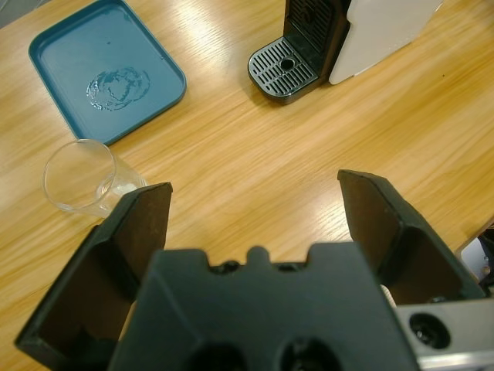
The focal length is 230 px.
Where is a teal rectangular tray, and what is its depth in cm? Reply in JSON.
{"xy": [108, 66], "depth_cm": 34.1}
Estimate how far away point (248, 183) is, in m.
0.304
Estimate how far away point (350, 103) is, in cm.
33.2
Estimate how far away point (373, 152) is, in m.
0.315
